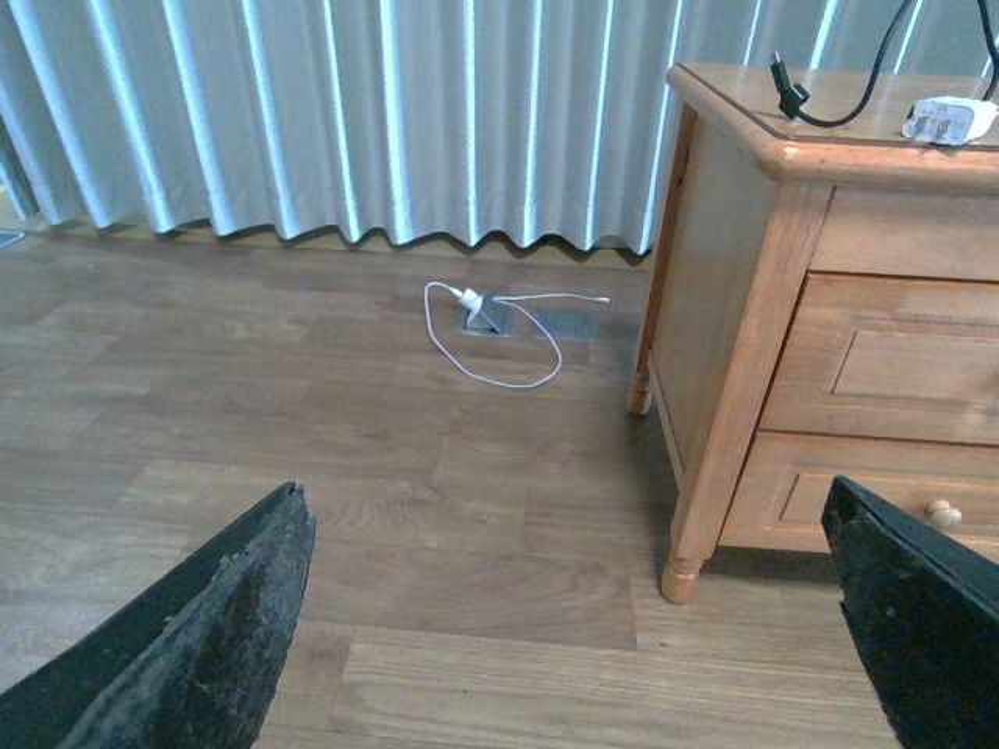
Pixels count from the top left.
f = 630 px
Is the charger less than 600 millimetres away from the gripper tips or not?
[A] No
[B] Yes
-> [B]
